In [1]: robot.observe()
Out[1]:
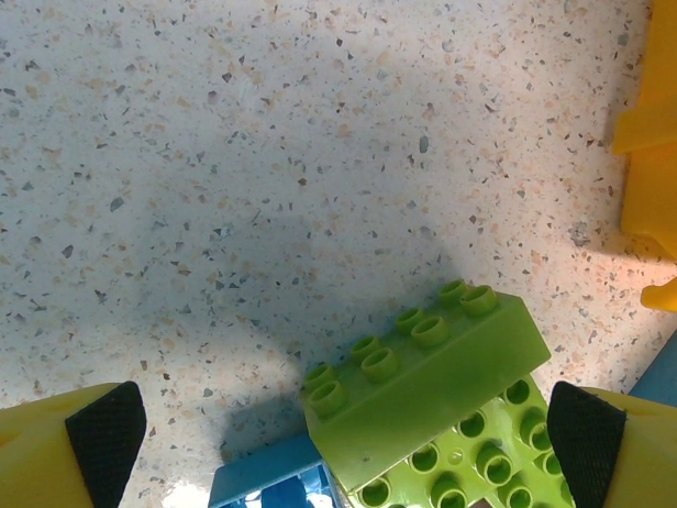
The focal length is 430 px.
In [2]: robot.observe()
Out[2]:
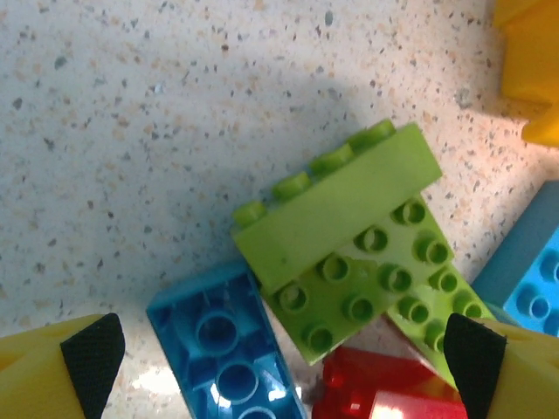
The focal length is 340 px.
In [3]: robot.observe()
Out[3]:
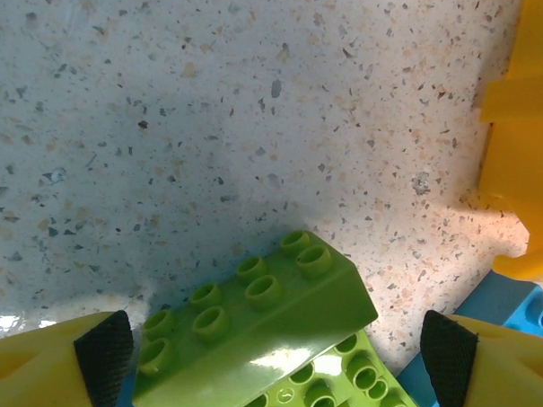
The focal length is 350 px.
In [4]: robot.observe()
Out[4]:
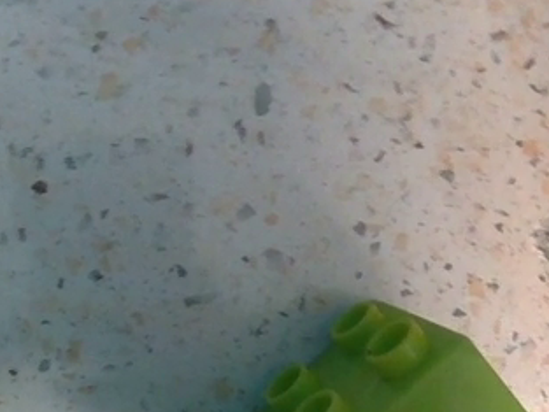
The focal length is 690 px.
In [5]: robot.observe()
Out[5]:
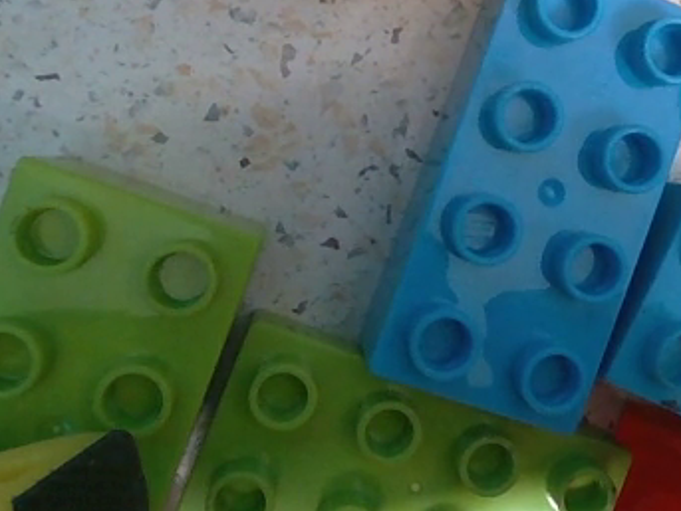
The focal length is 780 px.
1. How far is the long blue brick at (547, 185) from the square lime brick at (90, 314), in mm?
62
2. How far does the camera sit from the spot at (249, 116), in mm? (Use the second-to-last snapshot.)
123
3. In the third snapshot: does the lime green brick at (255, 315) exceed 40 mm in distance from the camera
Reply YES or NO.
YES
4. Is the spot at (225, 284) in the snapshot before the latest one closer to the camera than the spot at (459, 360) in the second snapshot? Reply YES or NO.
NO
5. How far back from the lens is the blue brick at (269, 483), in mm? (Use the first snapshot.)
108
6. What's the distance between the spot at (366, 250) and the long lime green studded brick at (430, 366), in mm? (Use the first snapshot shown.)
43
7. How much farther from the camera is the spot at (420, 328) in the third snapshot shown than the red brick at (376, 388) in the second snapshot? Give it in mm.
37
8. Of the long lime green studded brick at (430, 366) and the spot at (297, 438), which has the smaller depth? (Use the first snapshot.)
long lime green studded brick at (430, 366)
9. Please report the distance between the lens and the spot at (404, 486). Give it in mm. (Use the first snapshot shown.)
118
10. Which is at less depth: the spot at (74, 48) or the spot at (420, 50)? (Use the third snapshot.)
spot at (74, 48)
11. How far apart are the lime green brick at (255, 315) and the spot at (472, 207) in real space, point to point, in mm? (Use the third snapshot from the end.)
100
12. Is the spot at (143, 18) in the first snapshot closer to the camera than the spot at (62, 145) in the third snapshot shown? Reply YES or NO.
NO
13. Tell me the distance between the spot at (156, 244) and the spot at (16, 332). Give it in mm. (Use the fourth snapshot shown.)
28
